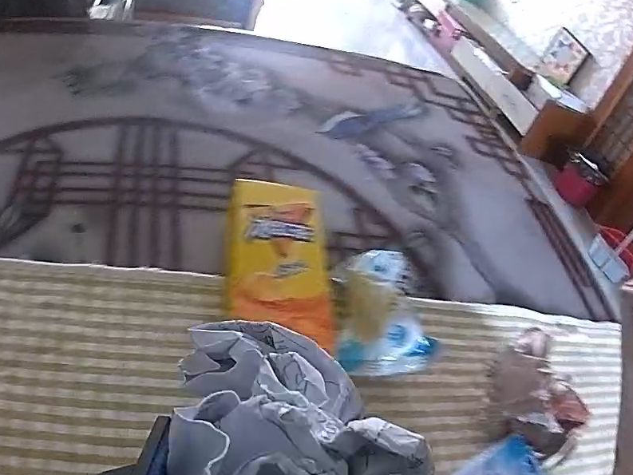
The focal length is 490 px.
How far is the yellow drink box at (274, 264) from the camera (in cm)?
28.9
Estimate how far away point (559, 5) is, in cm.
221.8
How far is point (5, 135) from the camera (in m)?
0.352
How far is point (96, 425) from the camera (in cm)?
23.7
